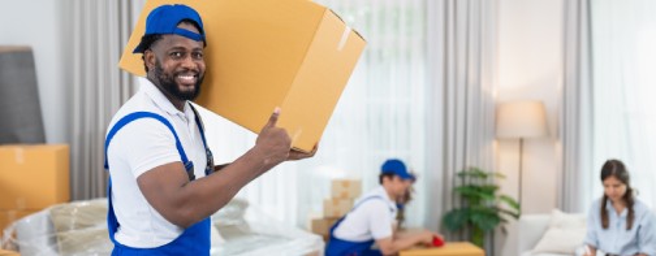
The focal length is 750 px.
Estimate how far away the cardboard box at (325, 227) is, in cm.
487.9
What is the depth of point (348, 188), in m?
4.918
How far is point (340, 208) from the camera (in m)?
4.887
